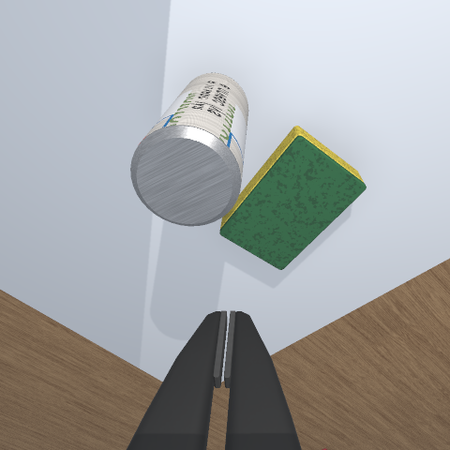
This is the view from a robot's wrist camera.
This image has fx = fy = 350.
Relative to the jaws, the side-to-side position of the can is 2 cm to the left.
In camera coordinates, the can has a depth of 15 cm.
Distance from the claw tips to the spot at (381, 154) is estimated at 24 cm.
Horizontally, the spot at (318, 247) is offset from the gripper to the right.
